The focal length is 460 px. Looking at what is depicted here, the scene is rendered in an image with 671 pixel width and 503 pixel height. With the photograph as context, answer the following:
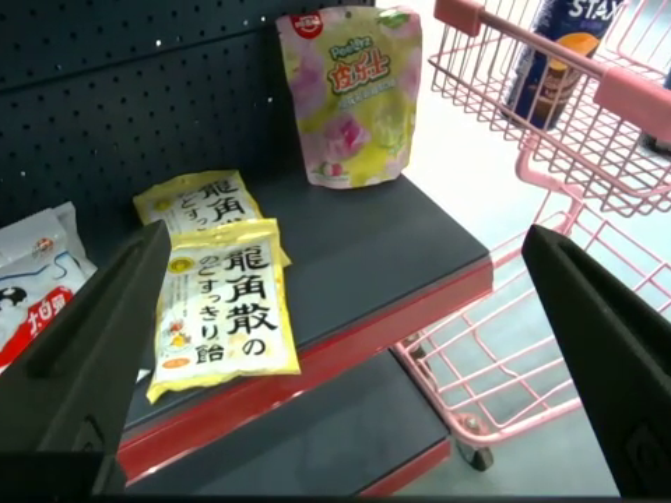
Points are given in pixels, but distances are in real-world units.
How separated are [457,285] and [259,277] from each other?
0.215 meters

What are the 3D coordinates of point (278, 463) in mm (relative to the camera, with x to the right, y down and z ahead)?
(-93, 347, 736)

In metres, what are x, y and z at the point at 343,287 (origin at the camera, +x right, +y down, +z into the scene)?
(0.007, 0.038, 0.482)

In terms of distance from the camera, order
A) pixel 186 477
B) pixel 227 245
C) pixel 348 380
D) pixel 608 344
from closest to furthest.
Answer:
1. pixel 608 344
2. pixel 227 245
3. pixel 186 477
4. pixel 348 380

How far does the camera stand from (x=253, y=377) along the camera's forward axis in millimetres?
405

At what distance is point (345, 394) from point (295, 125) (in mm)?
484

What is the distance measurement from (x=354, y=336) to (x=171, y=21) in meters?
0.374

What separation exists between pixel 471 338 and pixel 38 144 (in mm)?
900

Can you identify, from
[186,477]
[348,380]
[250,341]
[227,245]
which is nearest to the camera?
[250,341]

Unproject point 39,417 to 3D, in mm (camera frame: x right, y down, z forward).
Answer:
(-46, 26, 68)

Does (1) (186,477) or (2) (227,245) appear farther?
(1) (186,477)

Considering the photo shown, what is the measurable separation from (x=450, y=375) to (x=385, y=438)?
261 mm

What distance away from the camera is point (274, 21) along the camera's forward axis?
523mm

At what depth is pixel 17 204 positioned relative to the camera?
1.614 ft

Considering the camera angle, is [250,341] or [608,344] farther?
[250,341]

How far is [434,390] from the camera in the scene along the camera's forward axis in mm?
809

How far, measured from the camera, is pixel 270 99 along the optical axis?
22.89 inches

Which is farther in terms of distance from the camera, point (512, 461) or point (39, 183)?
point (512, 461)

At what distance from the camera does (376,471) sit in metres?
0.739

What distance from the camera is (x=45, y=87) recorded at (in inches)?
17.40

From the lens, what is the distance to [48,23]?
41.6cm

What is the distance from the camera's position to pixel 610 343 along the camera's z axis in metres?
0.094

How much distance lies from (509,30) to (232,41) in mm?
290
